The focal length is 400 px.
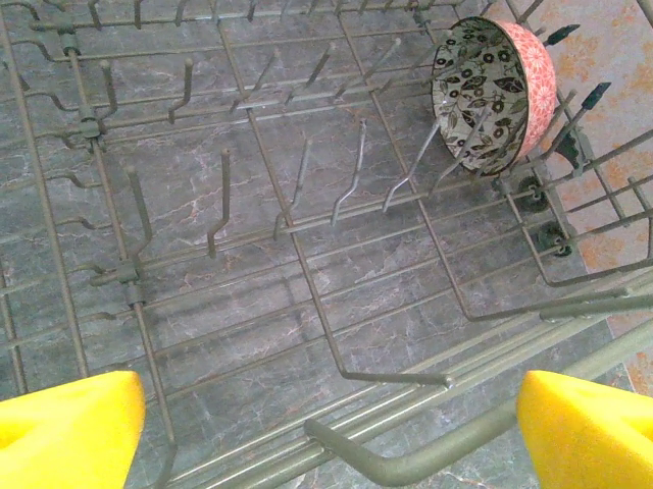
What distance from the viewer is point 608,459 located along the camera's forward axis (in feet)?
0.21

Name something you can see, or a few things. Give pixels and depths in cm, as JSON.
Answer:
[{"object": "pink bowl", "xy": [494, 93], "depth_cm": 34.1}, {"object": "dish rack", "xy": [306, 205], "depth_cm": 33.0}]

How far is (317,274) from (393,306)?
0.07m

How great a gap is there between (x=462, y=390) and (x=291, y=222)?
191mm

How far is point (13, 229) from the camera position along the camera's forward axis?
10.39 inches

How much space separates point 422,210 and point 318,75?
164 mm

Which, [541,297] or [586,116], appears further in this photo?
[586,116]

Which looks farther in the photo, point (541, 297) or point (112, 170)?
point (541, 297)

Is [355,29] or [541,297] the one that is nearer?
[541,297]

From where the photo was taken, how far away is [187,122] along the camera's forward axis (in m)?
0.32

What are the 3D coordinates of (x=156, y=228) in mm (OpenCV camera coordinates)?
(-127, -9, 290)

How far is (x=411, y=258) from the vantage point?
1.123 ft

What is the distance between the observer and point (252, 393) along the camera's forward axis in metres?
0.27

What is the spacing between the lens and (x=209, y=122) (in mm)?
328

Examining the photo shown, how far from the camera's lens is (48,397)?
0.08m

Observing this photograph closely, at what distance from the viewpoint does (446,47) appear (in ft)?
1.06

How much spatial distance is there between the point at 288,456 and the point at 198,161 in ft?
0.81

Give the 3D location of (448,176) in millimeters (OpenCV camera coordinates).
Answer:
(113, -62, 382)
